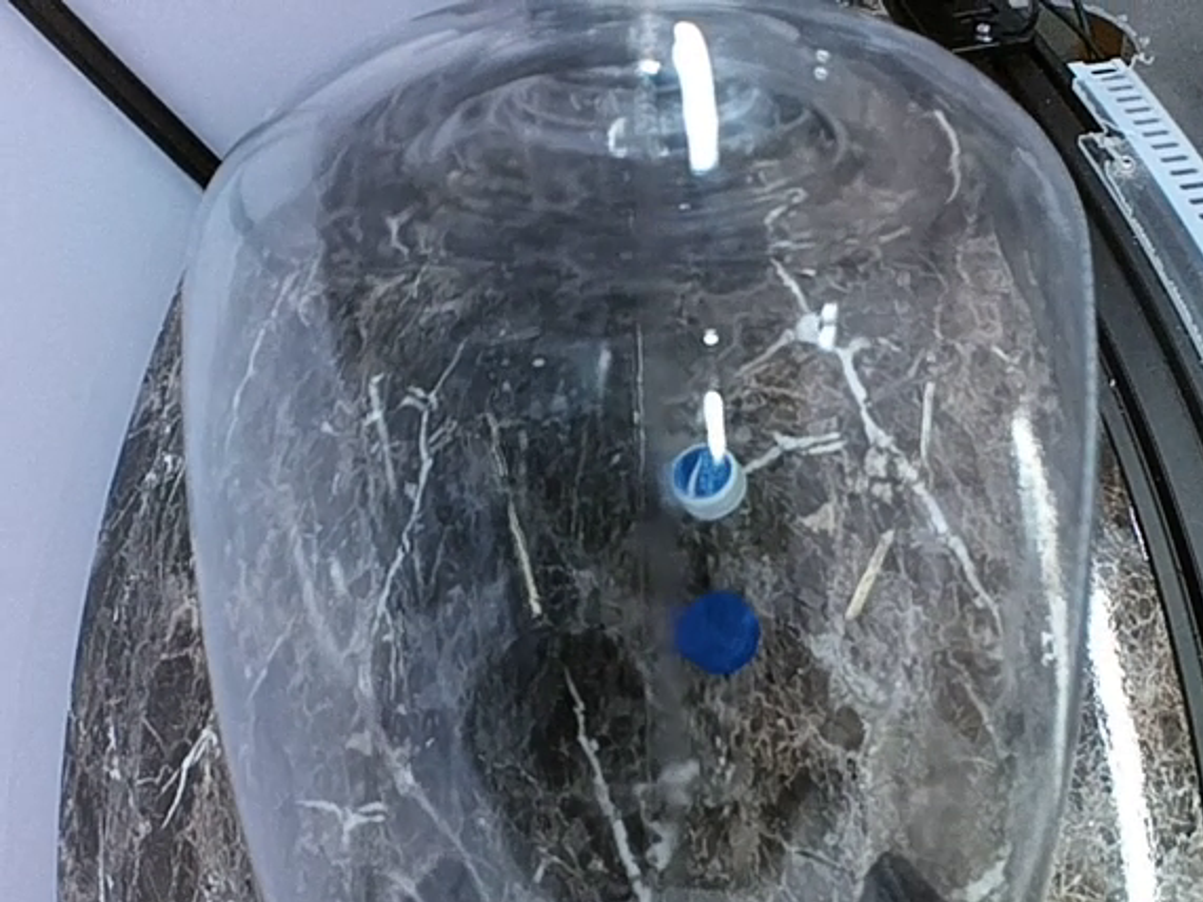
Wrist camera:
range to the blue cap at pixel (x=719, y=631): 28 centimetres
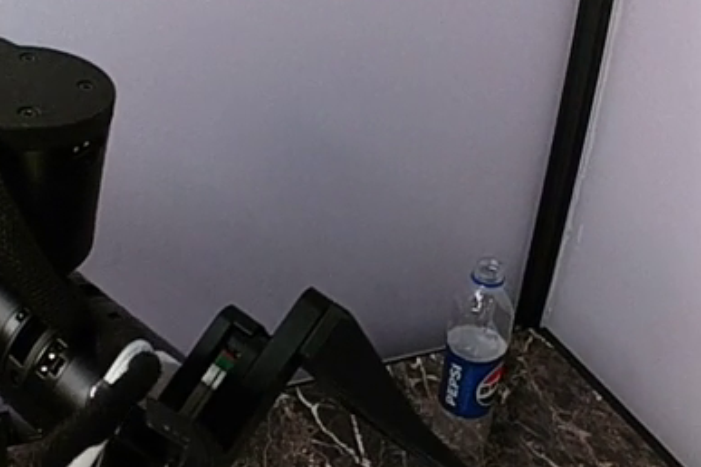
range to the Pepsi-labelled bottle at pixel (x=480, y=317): 57 centimetres
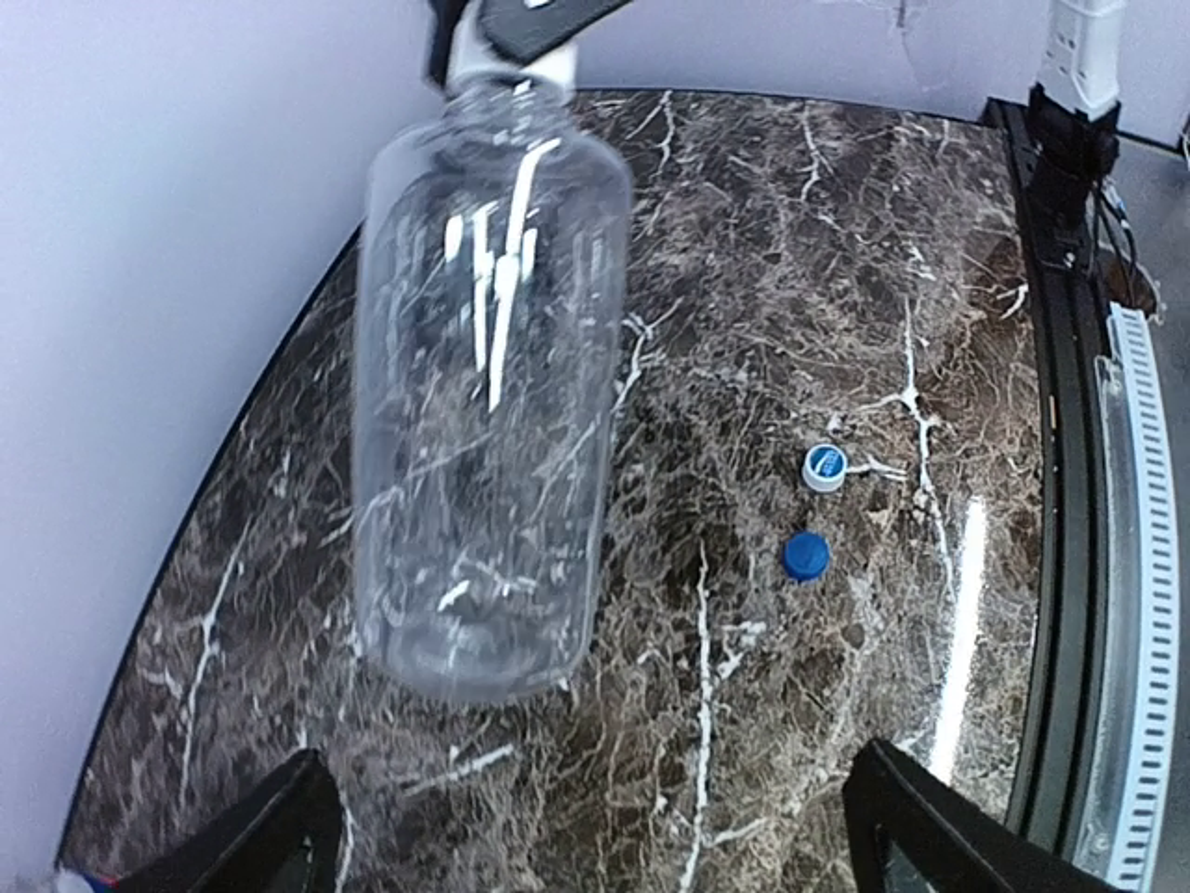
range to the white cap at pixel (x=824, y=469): 41 centimetres
